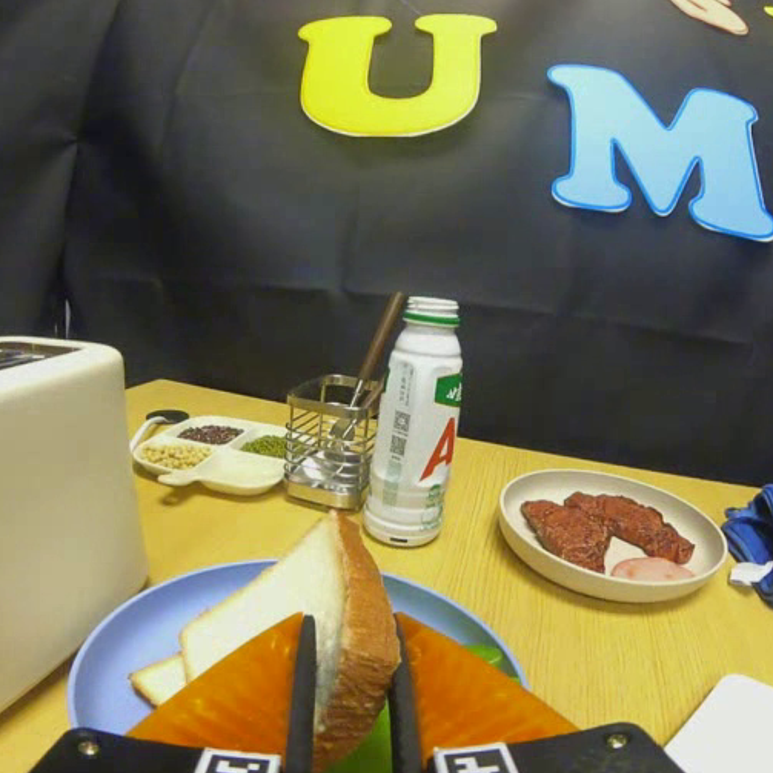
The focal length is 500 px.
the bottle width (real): 2.2 inches.
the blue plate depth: 7.5 inches.
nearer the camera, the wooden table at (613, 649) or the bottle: The wooden table.
